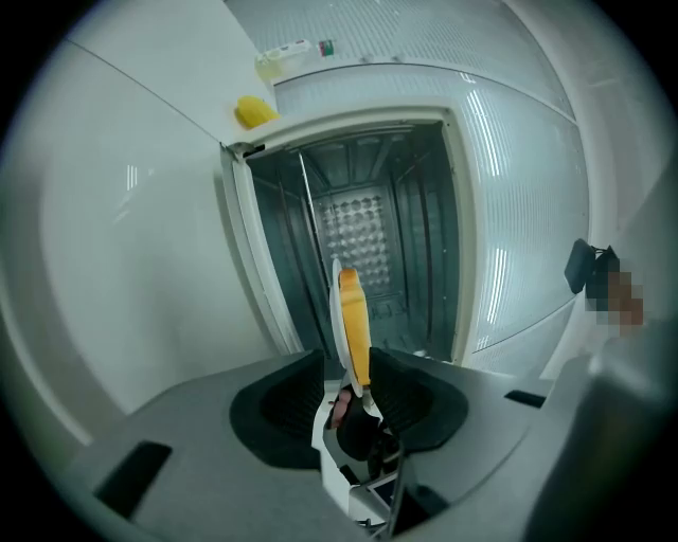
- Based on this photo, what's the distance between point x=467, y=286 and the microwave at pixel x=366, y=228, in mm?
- 269mm.
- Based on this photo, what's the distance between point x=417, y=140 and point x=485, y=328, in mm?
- 727mm.
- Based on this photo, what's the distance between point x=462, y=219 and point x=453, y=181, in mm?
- 42mm.
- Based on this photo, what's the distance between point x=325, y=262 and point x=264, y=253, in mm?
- 250mm.
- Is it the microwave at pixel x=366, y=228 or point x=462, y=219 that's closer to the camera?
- Point x=462, y=219.
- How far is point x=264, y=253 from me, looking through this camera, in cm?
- 16.0cm.
